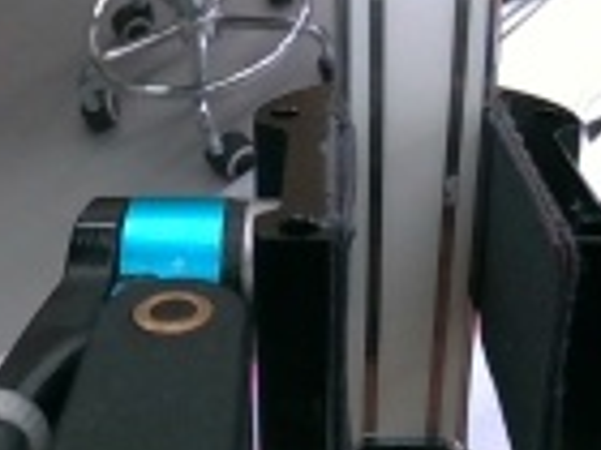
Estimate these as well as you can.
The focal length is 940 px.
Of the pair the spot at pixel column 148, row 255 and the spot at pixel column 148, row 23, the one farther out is the spot at pixel column 148, row 23.
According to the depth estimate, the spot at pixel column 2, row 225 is 1.27 m from the camera.
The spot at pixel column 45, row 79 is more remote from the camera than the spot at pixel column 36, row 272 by 0.21 m.
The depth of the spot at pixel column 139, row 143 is 1.31 m.
